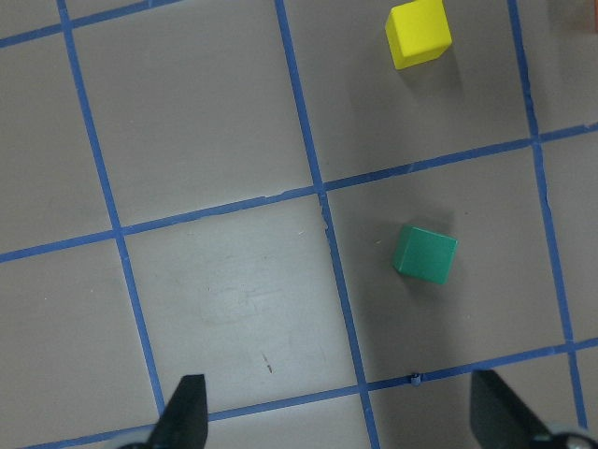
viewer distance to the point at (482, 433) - 0.135 meters
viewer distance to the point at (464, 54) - 0.468 meters
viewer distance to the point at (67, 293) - 0.509 meters
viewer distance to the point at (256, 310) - 0.502 meters
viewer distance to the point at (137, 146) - 0.491 meters
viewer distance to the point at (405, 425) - 0.507 meters
